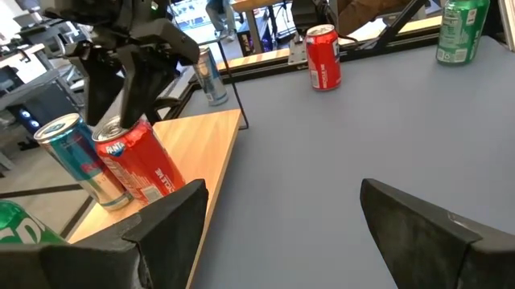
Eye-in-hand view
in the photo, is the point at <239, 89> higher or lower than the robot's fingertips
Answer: The point at <239, 89> is higher in the photo.
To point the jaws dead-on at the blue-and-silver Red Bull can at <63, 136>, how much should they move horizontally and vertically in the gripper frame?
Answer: Move 23.7 centimetres left and 3.5 centimetres down.
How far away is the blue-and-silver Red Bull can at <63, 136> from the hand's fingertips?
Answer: It's 30.2 centimetres.
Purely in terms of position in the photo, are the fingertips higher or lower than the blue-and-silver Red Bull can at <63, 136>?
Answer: In the photo, the fingertips appear lower than the blue-and-silver Red Bull can at <63, 136>.
